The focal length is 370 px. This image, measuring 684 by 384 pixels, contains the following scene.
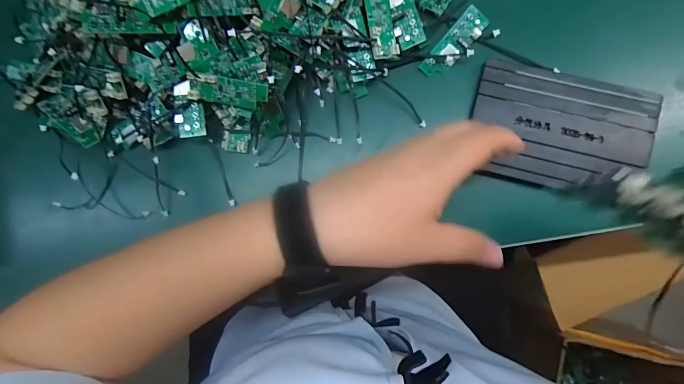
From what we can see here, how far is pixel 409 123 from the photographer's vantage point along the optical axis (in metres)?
0.337

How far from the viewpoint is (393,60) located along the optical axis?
33.7 cm

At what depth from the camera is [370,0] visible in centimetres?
31.9

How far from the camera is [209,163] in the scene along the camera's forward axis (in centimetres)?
34.9

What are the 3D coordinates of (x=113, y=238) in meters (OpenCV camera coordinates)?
(-0.225, 0.046, 0.362)

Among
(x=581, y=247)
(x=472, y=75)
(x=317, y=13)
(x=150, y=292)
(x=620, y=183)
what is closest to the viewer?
(x=620, y=183)

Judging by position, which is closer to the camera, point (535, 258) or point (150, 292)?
point (150, 292)

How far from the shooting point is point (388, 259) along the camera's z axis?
0.214 m

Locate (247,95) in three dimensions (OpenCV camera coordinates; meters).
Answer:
(-0.080, -0.082, 0.311)

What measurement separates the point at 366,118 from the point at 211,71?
14.2cm

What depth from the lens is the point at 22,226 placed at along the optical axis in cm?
36.5

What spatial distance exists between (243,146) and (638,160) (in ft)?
1.126

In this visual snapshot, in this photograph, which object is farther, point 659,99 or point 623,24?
point 623,24

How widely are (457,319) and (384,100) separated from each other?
263mm

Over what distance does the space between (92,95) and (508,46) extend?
423 mm

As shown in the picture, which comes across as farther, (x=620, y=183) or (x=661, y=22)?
(x=661, y=22)

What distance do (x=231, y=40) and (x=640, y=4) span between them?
1.235ft

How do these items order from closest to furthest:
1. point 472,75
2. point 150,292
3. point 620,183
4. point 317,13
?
point 620,183
point 150,292
point 317,13
point 472,75

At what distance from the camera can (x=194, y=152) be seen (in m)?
0.349

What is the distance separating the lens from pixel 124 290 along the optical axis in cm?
24.2

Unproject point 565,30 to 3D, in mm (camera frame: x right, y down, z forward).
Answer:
(235, -170, 385)

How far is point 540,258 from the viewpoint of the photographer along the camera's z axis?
665 millimetres

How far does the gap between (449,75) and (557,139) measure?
10.8 cm
